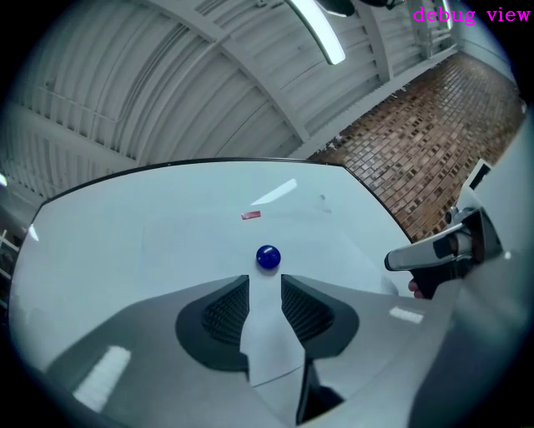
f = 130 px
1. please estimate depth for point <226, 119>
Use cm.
106.5 centimetres
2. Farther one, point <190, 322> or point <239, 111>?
point <239, 111>
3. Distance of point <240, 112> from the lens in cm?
104.1 centimetres
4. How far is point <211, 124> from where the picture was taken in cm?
105.0 centimetres
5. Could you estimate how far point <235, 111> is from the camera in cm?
102.3 centimetres
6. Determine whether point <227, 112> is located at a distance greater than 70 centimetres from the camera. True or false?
true
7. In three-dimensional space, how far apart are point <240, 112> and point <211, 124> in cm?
31.9 centimetres
